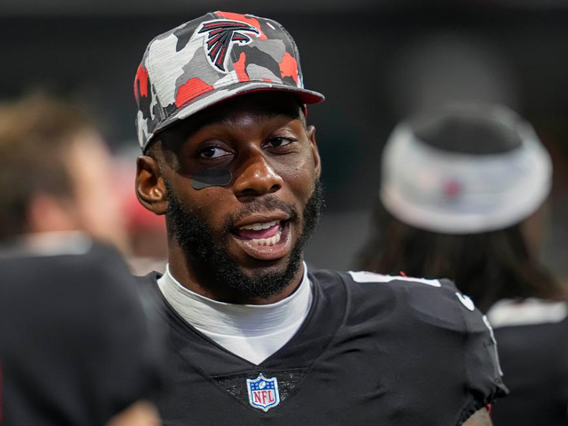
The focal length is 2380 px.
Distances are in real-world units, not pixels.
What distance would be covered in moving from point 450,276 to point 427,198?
0.55 m

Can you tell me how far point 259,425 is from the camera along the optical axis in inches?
210

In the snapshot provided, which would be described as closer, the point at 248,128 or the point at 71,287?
the point at 71,287

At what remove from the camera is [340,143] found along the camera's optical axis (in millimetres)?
24531

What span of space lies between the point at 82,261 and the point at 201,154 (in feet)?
5.50

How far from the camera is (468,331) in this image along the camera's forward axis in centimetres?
578

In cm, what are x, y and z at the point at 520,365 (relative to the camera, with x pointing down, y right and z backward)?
(47, 73, -732)

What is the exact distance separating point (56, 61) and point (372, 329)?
1961cm

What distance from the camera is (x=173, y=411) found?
211 inches

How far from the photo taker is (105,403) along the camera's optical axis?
3.80 meters

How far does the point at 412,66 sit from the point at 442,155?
17246 mm

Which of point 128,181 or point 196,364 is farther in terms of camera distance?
point 128,181

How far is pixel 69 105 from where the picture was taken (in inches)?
376

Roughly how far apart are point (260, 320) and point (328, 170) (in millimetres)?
18336

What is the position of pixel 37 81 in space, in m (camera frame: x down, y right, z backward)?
(-1.35, -2.54, -24.52)

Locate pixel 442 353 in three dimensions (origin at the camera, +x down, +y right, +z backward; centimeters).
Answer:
(33, 38, -569)

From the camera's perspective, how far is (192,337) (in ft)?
18.4

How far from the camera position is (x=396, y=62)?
83.9 ft

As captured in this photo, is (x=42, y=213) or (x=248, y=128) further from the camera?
(x=42, y=213)

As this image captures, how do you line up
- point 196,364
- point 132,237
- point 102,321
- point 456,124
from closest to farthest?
point 102,321 < point 196,364 < point 456,124 < point 132,237

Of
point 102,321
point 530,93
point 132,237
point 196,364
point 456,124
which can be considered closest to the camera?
point 102,321

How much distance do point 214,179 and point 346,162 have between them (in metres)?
18.8

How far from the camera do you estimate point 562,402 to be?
7.22 meters
